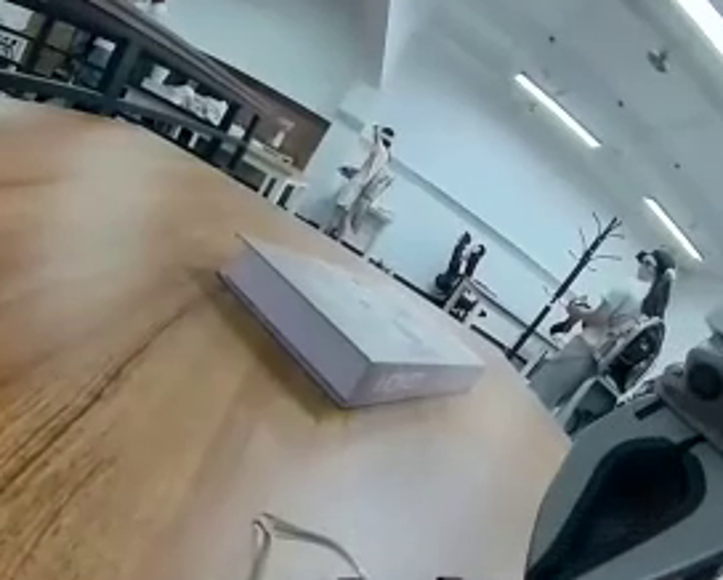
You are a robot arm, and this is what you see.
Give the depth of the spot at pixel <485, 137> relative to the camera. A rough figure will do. 5429 mm
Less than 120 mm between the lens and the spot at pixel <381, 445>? No
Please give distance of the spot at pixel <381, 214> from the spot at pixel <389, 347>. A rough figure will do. 5360 mm
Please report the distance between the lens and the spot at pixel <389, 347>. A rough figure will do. 293 mm
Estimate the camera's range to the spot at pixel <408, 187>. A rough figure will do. 5686 mm
